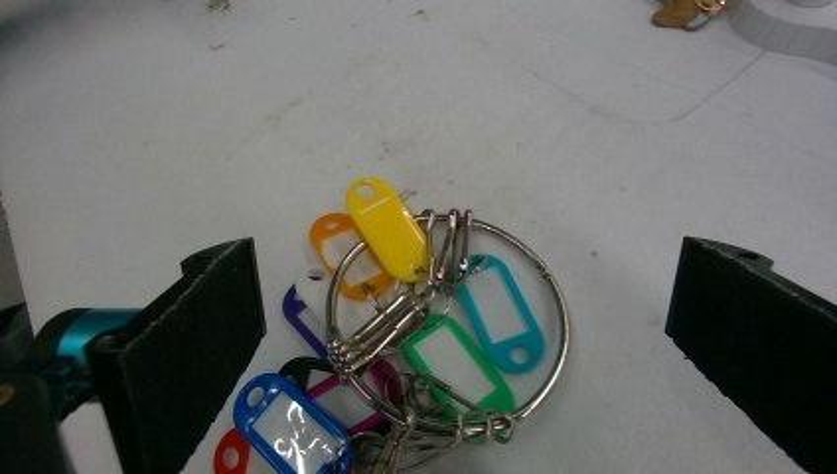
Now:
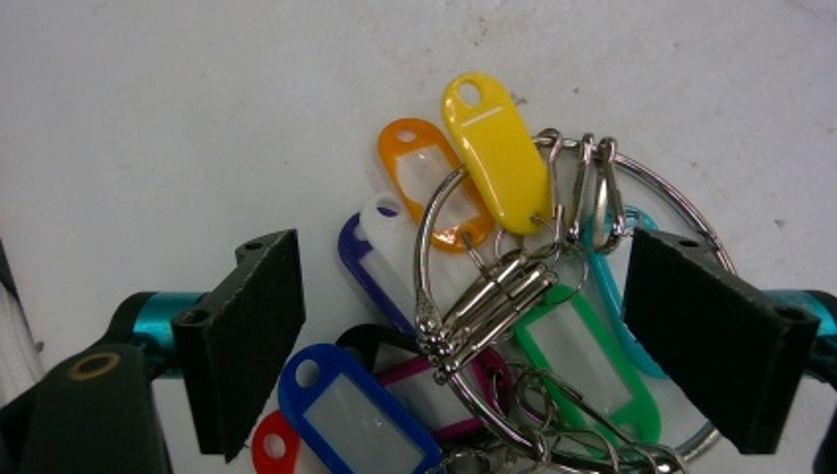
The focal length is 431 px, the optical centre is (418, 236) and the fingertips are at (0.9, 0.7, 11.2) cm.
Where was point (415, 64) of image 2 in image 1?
[339, 176]
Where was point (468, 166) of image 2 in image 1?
[367, 239]
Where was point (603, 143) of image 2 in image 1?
[464, 214]
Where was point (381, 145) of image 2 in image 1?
[312, 233]
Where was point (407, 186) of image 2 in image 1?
[330, 259]
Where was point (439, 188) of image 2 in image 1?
[347, 254]
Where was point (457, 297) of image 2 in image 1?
[359, 327]
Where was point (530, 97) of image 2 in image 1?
[419, 190]
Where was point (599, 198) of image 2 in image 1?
[462, 251]
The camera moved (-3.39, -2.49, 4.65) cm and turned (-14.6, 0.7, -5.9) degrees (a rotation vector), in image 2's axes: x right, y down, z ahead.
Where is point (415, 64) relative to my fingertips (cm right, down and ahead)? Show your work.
In image 1: (339, 176)
Lens distortion: small
Without the rotation = (339, 176) rotated by (14.6, -0.7, 5.9) degrees = (340, 48)
Shift in x = 340 − 415 = -75 px
Pixels from centre = 340 − 418 = -78 px
Depth = (focal length × move right − pixels from centre × move ahead) / shift = (431 × (-3.39) − (-78) × 4.65) / (-75) = (-1461.09 − (-362.7)) / (-75) = -1098.39 / (-75) = 14.6 cm
Right of the camera = (x − centre x) × depth / focal length = (415 − 418) × 14.6 / 431 = -0.1 cm
Down from the camera = (y − centre y) × depth / focal length = (64 − 236) × 14.6 / 431 = -5.8 cm
Offset = (right, down, depth) − fingertips = (-0.1, -5.8, 14.6) − (0.9, 0.7, 11.2) = (-1.0, -6.5, 3.4) cm
Would the fingertips close on that exact spot? no
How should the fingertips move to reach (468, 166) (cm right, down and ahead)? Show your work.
In image 1: (367, 239)
Lens distortion: small
Without the rotation = (367, 239) rotated by (14.6, -0.7, 5.9) degrees = (366, 121)
Shift in x = 366 − 468 = -102 px
Pixels from centre = 366 − 418 = -52 px
Depth = (focal length × move right − pixels from centre × move ahead) / shift = (431 × (-3.39) − (-52) × 4.65) / (-102) = (-1461.09 − (-241.8)) / (-102) = -1219.29 / (-102) = 12.0 cm
Right of the camera = (x − centre x) × depth / focal length = (468 − 418) × 12.0 / 431 = 1.4 cm
Down from the camera = (y − centre y) × depth / focal length = (166 − 236) × 12.0 / 431 = -1.9 cm
Offset = (right, down, depth) − fingertips = (1.4, -1.9, 12.0) − (0.9, 0.7, 11.2) = (0.5, -2.6, 0.8) cm
Would the fingertips close on that exact spot? no
